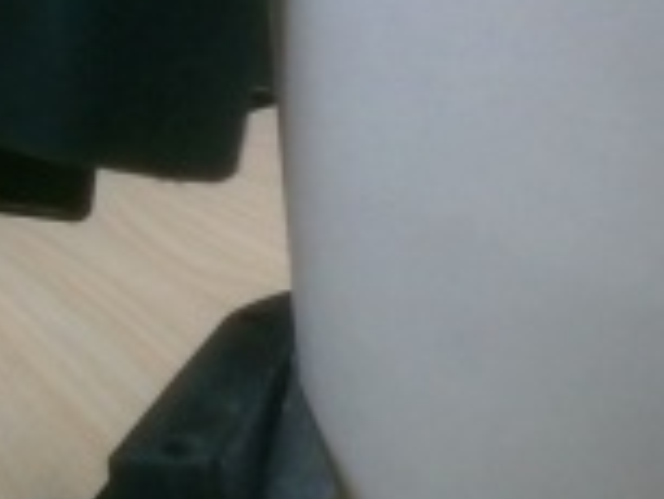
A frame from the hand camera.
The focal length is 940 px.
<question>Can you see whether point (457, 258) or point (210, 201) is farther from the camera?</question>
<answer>point (210, 201)</answer>
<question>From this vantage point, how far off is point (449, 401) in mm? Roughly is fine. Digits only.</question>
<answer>63</answer>
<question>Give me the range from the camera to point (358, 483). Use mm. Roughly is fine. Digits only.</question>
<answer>71</answer>
